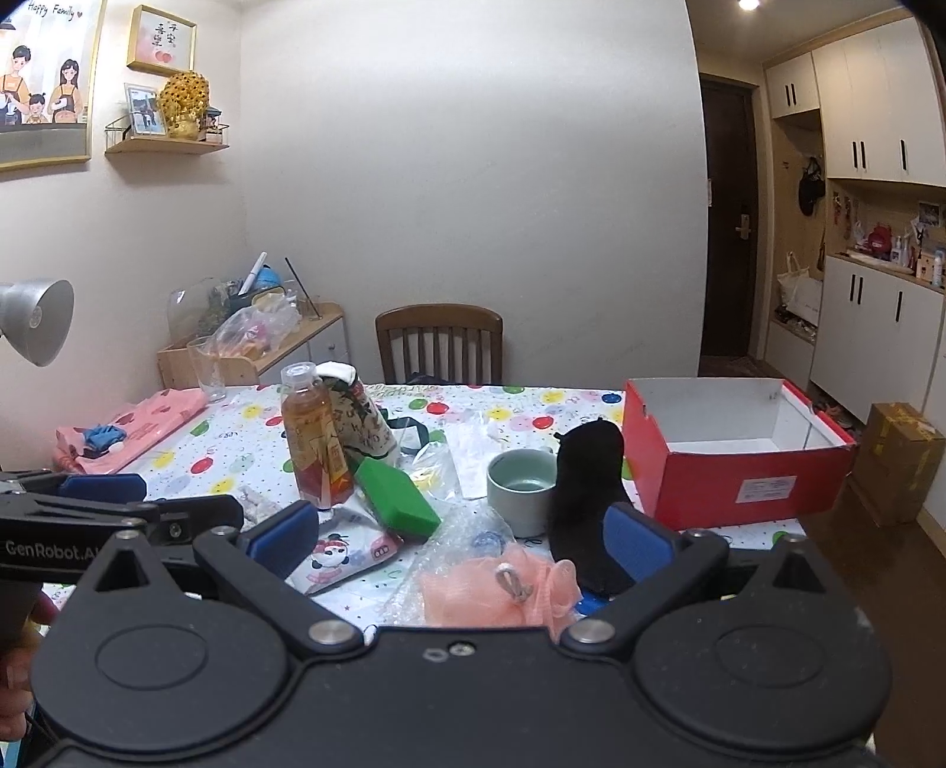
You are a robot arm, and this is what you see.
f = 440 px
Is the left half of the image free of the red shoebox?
yes
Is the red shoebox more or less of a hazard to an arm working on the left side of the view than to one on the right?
less
